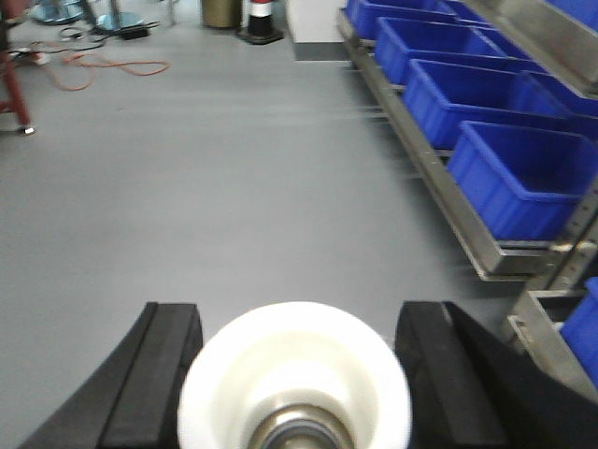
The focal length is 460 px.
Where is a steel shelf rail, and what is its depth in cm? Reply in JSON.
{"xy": [499, 261], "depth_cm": 123.1}
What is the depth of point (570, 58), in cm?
98.3
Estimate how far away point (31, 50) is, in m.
2.452
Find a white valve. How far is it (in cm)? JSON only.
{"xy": [295, 374], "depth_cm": 11.8}
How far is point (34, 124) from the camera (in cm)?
206.3
